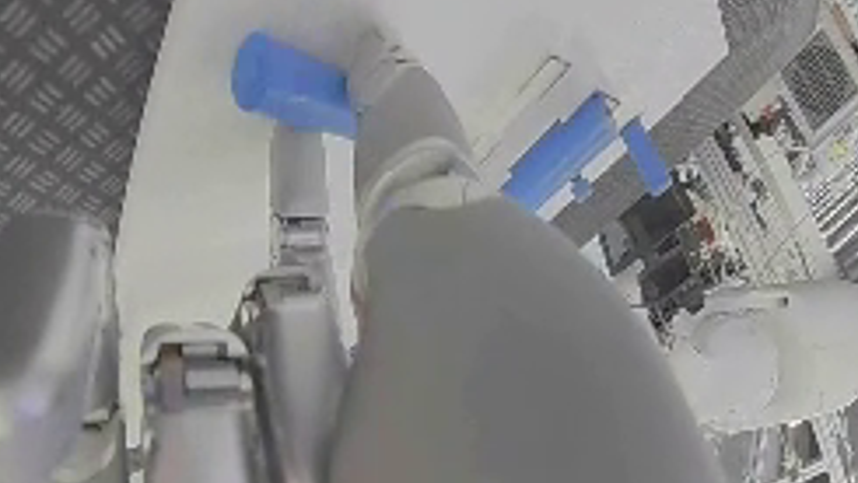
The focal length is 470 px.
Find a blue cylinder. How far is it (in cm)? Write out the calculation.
Location: (267, 78)
Endpoints: (286, 120), (308, 58)
Size in pixels = sqrt((308 - 286)^2 + (120 - 58)^2) = 66 px
True size ≈ 1.4 cm
Distance from the camera = focal length * true size / size in pixels = 470 * 1.4 / 66 = 10.0 cm
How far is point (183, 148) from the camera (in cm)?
11.3
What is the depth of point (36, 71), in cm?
7.9
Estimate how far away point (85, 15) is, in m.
0.077
